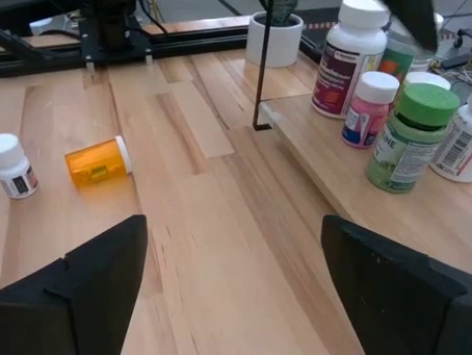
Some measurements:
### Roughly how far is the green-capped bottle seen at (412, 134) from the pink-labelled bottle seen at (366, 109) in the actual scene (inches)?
2.7 inches

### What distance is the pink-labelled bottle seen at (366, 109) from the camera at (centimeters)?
35.2 centimeters

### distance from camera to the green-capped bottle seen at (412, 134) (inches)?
11.5 inches

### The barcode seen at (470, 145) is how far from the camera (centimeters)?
31.8 centimeters

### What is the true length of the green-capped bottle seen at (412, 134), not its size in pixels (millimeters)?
103 millimeters

